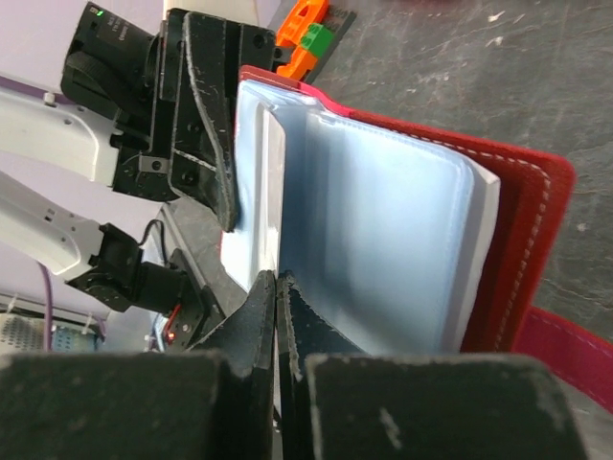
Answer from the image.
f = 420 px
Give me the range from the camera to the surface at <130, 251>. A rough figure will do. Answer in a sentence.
The camera is 51 cm from the surface at <130, 251>.
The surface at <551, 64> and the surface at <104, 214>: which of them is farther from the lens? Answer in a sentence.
It would be the surface at <104, 214>.
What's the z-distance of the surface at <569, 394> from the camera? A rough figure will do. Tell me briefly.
Roughly 19 cm.
